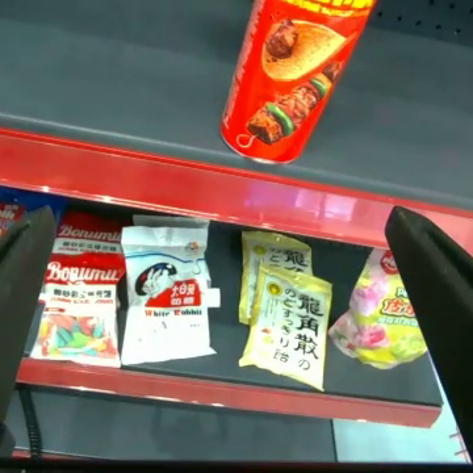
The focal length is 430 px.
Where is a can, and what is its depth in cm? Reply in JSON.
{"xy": [301, 34], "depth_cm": 24.3}
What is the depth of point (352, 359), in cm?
70.7
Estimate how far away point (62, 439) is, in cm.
93.9
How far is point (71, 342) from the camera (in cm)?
63.4
